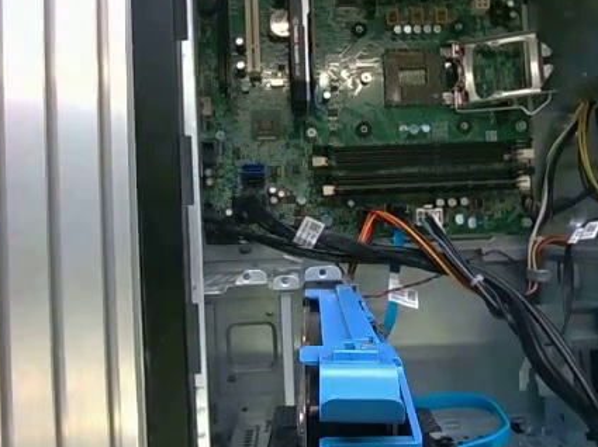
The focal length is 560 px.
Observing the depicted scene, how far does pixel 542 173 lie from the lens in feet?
1.362

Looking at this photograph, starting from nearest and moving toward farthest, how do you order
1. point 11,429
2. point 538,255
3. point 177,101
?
point 177,101
point 538,255
point 11,429

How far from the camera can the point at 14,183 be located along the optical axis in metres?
0.421

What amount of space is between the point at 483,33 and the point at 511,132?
0.255 feet

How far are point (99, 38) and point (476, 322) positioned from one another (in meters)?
0.361

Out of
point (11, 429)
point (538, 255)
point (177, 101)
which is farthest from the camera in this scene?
point (11, 429)

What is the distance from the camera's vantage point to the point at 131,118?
0.423 metres

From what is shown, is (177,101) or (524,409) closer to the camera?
(177,101)

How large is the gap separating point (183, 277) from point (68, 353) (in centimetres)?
22.1

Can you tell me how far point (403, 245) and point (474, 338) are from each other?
113 millimetres

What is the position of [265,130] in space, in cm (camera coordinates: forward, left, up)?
(40.6, 2.4, 6.8)

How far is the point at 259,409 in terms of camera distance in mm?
415

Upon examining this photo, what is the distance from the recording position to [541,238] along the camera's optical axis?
0.392 meters

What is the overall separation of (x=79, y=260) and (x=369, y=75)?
0.840 ft

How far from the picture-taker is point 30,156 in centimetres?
42.2

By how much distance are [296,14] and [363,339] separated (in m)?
0.248

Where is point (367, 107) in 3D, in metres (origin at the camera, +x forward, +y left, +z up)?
(0.410, -0.051, 0.086)

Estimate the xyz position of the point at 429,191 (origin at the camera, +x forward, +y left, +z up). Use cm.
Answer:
(40.2, -9.5, 2.3)

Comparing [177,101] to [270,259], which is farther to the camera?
[270,259]

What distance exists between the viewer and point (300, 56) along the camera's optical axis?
33.8cm

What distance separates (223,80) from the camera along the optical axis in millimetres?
406

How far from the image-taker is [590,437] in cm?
29.8

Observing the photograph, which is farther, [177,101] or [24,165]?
[24,165]
